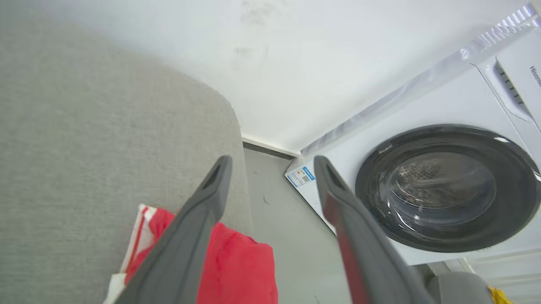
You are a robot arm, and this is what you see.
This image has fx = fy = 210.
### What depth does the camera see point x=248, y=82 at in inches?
roughly 23.2 in

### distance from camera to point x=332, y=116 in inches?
roughly 30.6 in

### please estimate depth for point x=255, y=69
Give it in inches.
roughly 21.9 in

